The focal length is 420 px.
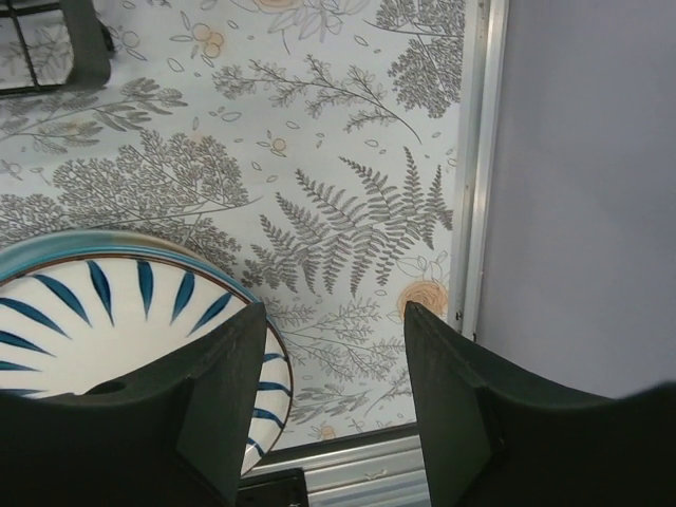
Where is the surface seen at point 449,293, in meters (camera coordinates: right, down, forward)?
(0.087, 0.027, 0.324)

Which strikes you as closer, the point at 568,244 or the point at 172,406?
the point at 172,406

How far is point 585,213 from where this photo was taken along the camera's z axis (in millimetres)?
236

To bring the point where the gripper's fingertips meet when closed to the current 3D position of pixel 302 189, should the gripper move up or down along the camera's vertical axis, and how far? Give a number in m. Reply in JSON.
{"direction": "up", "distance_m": 0.063}

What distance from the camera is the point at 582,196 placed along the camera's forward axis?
23.7cm

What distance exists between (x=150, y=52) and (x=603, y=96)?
239 mm

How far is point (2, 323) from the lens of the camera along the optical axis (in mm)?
233

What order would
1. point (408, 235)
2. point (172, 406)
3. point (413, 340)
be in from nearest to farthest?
1. point (172, 406)
2. point (413, 340)
3. point (408, 235)

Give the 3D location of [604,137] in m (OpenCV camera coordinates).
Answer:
(0.139, -0.063, 0.214)

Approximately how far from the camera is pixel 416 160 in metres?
0.276

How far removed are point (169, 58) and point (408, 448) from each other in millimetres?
365

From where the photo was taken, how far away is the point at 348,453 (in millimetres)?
373

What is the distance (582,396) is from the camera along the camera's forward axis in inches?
2.70

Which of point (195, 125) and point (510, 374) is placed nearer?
point (510, 374)

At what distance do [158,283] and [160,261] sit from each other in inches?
0.89

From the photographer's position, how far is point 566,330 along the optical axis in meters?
0.270

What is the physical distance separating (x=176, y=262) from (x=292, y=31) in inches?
5.68

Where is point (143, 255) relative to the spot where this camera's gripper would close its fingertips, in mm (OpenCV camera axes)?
(-104, -21, 74)

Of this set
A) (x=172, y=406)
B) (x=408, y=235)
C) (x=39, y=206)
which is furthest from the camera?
(x=408, y=235)

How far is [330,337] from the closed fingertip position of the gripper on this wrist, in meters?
0.173

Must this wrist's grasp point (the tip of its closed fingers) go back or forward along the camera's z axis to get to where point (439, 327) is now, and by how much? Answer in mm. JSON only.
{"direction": "back", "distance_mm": 35}

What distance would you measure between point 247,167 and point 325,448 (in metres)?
0.253

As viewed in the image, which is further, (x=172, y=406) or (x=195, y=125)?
(x=195, y=125)

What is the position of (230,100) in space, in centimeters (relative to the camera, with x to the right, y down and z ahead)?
(-6.2, -9.1, 23.9)

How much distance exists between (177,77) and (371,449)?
33.4 centimetres

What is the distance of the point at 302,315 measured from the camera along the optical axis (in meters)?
0.305

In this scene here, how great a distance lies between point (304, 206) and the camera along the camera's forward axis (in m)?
0.273
